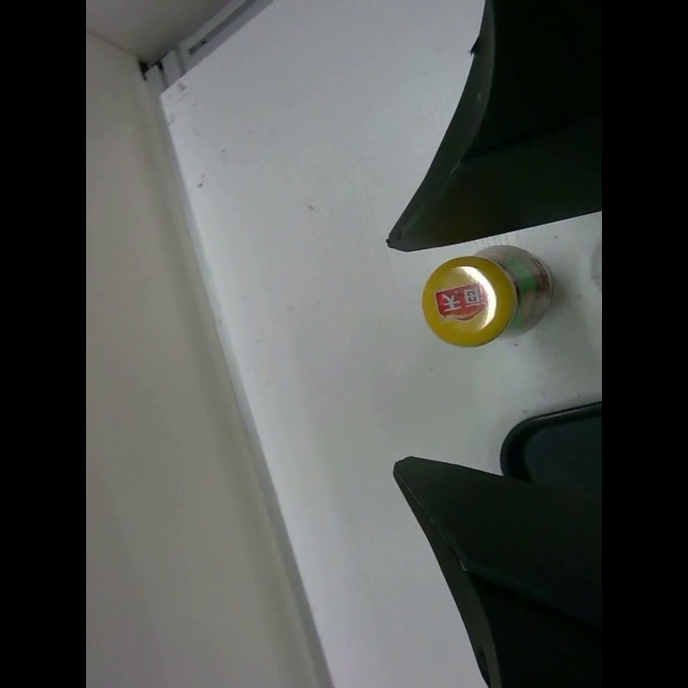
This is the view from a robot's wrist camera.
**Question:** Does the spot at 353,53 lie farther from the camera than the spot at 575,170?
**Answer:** Yes.

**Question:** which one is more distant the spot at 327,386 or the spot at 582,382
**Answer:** The spot at 327,386.

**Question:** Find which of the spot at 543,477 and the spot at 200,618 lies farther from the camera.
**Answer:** The spot at 200,618.

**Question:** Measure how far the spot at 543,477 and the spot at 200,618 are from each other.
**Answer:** 324 mm.

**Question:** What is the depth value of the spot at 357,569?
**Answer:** 419 mm.

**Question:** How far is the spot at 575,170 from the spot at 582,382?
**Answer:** 266 mm.

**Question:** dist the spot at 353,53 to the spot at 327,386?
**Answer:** 292 mm.

